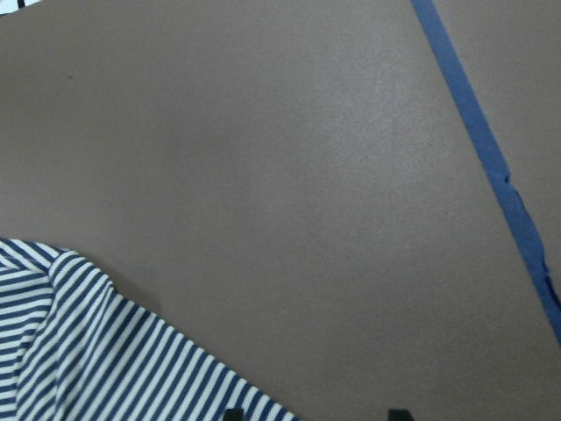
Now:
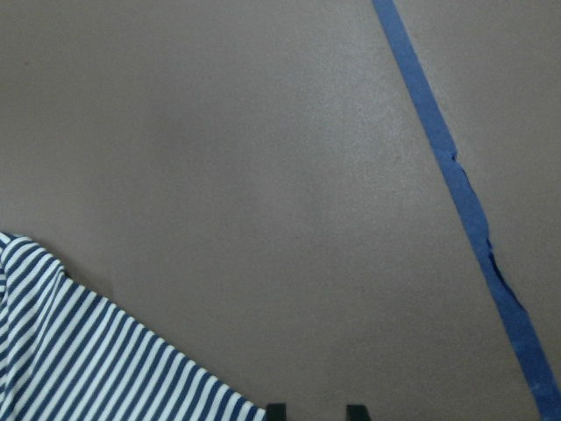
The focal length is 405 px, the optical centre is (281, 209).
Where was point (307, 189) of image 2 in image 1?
[357, 208]
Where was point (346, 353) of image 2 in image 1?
[401, 375]
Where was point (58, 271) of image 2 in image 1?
[107, 286]
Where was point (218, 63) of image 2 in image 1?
[264, 80]
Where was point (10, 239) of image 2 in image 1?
[59, 254]
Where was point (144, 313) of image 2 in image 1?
[190, 328]
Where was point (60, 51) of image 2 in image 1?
[103, 64]
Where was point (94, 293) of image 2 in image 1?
[142, 308]
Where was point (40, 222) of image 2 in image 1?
[86, 235]
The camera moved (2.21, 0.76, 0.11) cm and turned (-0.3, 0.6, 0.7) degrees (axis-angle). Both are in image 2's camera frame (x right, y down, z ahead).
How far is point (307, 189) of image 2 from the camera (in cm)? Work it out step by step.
In image 1: (357, 208)
Lens distortion: small
Without the rotation = (357, 208) rotated by (0.3, -0.6, -0.7) degrees = (353, 205)
Shift in x = 353 - 307 = 46 px
Pixels from centre = 353 - 281 = 72 px
Depth = (focal length * move right - pixels from centre * move ahead) / shift = (405 * 2.21 - 72 * 0.11) / 46 = (895.05 - 7.92) / 46 = 887.13 / 46 = 19.3 cm
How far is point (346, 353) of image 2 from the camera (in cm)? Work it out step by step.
In image 1: (401, 375)
Lens distortion: small
Without the rotation = (401, 375) rotated by (0.3, -0.6, -0.7) degrees = (398, 371)
Shift in x = 398 - 346 = 52 px
Pixels from centre = 398 - 281 = 117 px
Depth = (focal length * move right - pixels from centre * move ahead) / shift = (405 * 2.21 - 117 * 0.11) / 52 = (895.05 - 12.87) / 52 = 882.18 / 52 = 17.0 cm
